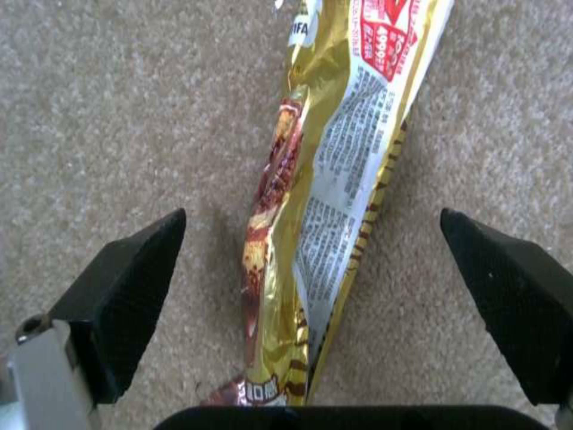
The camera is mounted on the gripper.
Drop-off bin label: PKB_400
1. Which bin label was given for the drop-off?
The drop-off bin label is PKB_400.
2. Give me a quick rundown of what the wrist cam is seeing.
The camera is looking down at a carpeted floor with a long, shiny food-style wrapper on it. The wrapper has printed text and runs from the top edge down toward the bottom of the view. Dark gripper fingers show at the left and right sides.
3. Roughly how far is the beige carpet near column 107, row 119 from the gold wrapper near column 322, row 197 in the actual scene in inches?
4.4 inches
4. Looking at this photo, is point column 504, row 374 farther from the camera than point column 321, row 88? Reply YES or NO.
YES
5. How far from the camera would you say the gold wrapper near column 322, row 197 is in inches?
4.8 inches
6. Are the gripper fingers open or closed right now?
Open, spread apart
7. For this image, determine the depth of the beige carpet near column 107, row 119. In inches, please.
5.7 inches
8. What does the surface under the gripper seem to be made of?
It looks like short-pile carpet.
